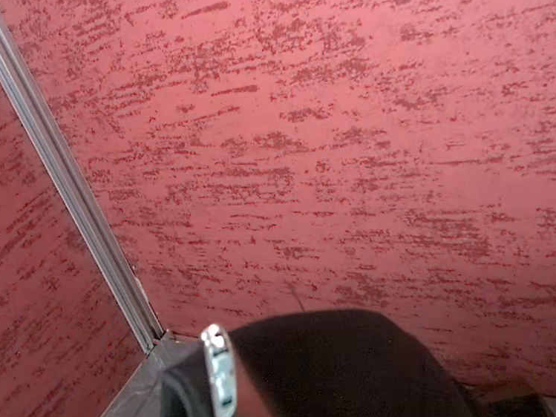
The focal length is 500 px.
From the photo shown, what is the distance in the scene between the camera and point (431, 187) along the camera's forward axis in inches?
20.02

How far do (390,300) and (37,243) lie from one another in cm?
51.6

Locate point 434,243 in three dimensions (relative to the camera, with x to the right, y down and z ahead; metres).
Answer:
(0.160, 0.032, 0.546)

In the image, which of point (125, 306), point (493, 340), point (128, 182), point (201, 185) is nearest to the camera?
point (493, 340)

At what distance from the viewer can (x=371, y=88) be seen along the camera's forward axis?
476 mm

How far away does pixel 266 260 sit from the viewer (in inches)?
26.89

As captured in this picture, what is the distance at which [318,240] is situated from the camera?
619mm

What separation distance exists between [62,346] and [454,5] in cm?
70.4

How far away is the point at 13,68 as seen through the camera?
26.67 inches

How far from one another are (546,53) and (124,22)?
0.43 meters

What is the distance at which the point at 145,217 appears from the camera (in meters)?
0.76

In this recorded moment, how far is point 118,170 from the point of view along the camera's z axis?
2.382 feet

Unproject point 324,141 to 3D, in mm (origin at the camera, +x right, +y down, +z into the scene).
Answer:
(47, -68, 533)

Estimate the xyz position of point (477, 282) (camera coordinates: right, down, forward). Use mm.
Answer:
(204, 69, 551)

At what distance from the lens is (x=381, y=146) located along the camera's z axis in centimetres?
50.7

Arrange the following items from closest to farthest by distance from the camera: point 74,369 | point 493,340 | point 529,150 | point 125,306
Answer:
point 529,150
point 493,340
point 74,369
point 125,306

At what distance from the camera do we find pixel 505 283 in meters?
0.54

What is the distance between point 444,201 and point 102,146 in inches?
18.54

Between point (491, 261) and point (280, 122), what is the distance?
25.0 cm

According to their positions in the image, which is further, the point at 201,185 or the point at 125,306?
the point at 125,306

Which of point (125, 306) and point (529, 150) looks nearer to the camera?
point (529, 150)

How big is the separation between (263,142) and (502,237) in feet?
0.84

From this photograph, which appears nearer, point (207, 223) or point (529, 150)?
point (529, 150)
